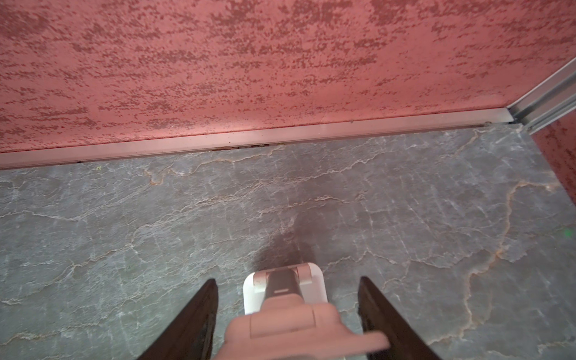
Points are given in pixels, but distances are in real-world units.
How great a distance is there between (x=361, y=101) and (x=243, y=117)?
139 millimetres

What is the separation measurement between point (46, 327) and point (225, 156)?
203mm

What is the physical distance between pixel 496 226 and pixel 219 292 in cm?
27.0

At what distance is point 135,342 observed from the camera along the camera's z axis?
0.17 m

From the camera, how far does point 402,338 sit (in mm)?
64

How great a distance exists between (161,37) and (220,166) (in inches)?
4.63

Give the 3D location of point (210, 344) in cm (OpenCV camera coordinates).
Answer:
(-3.3, 6.6, 8.8)

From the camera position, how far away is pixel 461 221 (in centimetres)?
20.7

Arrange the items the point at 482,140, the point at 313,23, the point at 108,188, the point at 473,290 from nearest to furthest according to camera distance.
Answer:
the point at 313,23 < the point at 473,290 < the point at 108,188 < the point at 482,140

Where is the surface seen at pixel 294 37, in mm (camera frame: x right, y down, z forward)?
(5, -107, 164)

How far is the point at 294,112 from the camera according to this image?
245 mm

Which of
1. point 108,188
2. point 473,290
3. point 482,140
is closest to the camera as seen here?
point 473,290

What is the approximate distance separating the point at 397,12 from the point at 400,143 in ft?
0.41

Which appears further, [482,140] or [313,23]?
[482,140]

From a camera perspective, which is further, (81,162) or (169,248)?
(81,162)

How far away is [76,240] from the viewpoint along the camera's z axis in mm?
197

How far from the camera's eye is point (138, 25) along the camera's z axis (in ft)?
0.47

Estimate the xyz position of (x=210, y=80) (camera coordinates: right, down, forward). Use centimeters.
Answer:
(-7.4, -8.7, 19.1)

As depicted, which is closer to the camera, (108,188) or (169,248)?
(169,248)

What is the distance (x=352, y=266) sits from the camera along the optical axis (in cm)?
19.1

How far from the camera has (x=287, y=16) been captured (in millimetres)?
150

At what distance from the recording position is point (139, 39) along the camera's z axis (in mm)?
151

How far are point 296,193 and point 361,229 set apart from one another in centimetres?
7.2
